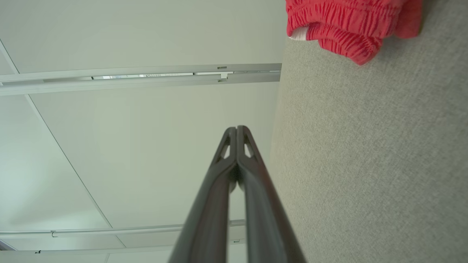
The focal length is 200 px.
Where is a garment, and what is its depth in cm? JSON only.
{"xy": [352, 6], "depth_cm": 12.2}
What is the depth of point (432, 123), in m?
0.12
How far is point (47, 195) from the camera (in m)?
1.00
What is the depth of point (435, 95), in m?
0.12
